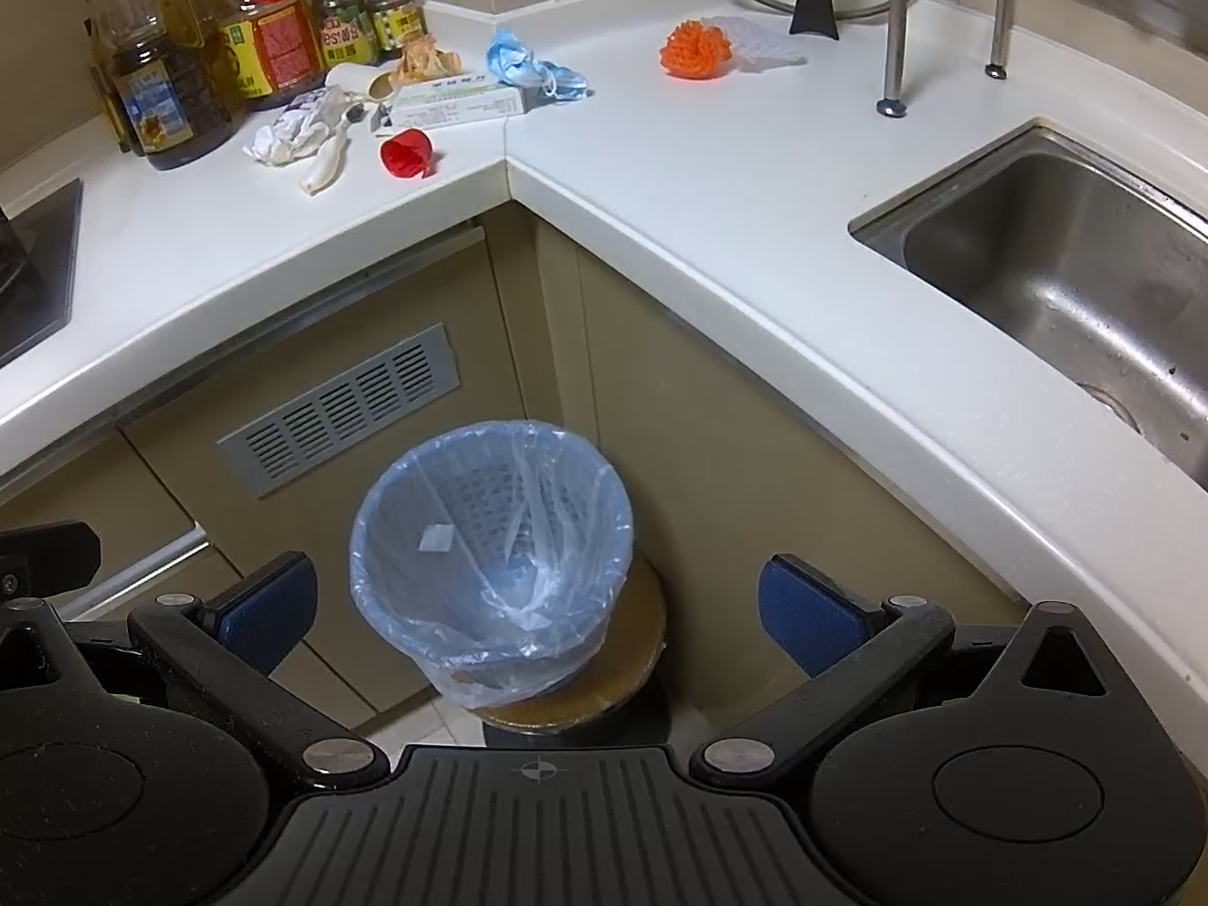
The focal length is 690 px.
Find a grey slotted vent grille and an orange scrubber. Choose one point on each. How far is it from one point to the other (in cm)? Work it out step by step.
Grey slotted vent grille: pixel (333, 416), depth: about 59.9 cm
Orange scrubber: pixel (694, 54), depth: about 57.8 cm
Gap across the image: about 47.6 cm
Depth gap = 59.9 - 57.8 = 2.1 cm
Distance = sqrt(gap across the image^2 + depth gap^2) = sqrt(47.6^2 + 2.1^2) = 47.6 cm
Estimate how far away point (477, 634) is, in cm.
68.6
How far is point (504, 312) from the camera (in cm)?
64.1
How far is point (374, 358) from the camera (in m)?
0.588
